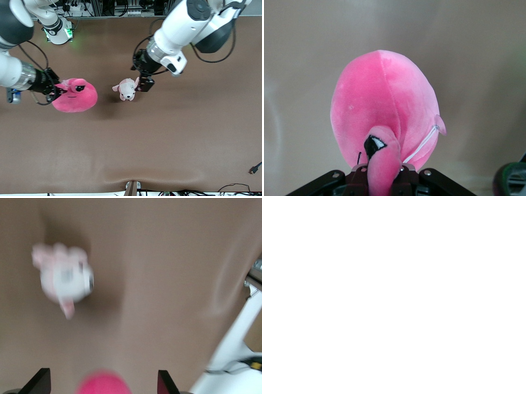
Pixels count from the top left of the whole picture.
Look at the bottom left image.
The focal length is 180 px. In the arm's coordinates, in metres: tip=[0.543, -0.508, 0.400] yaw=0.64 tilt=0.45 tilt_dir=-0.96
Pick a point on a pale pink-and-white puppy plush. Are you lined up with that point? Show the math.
Pale pink-and-white puppy plush: pixel (63, 281)
Where the gripper would land: (112, 260)
Error right in the picture ≈ -0.104 m
Error up in the picture ≈ -0.006 m
Picture right, in the arm's axes = (cos(yaw), sin(yaw)) = (cos(0.64), sin(0.64)) = (0.802, 0.597)
Picture up, in the arm's axes = (-sin(yaw), cos(yaw)) = (-0.597, 0.802)
Move = error right × picture right + error up × picture up = -0.104 × (0.802, 0.597) + (-0.006) × (-0.597, 0.802) = (-0.080, -0.067) m
Goal = tip + move = (0.543, -0.508) + (-0.080, -0.067) = (0.463, -0.575) m
Length of the move = √((-0.080)² + (-0.067)²) = 0.104 m
Lined up (within 0.02 m)? 0.104 ≥ 0.02, so no
